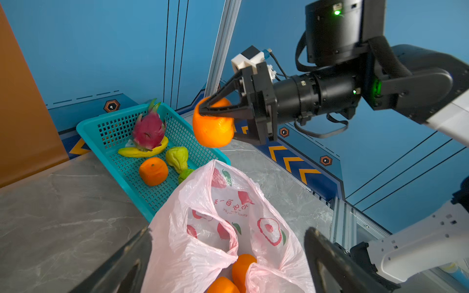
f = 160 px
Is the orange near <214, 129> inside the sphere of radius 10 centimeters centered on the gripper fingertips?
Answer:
no
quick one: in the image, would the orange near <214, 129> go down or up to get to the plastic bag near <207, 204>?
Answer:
down
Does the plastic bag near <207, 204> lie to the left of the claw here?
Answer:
yes
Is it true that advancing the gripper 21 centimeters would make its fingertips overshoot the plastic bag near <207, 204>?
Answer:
yes
